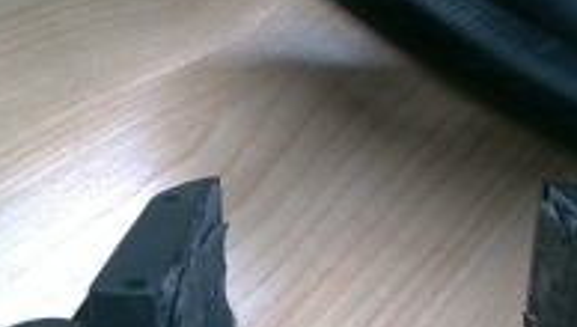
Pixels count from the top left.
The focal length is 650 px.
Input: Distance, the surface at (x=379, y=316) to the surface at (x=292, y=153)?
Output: 5.1 centimetres
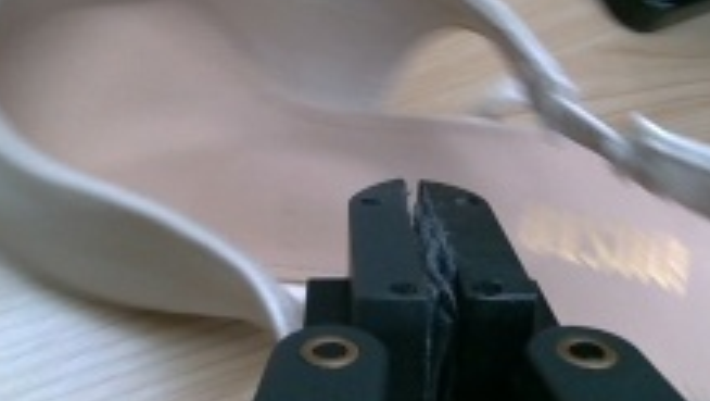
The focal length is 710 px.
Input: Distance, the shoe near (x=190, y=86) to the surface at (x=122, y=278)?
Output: 5.3 centimetres
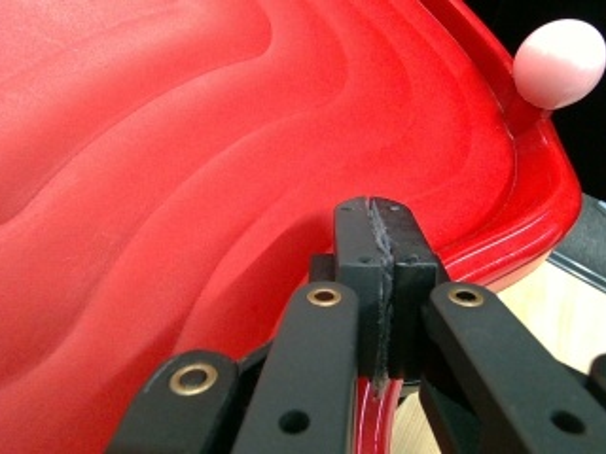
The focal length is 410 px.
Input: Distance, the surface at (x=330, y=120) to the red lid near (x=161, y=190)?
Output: 7.2 centimetres
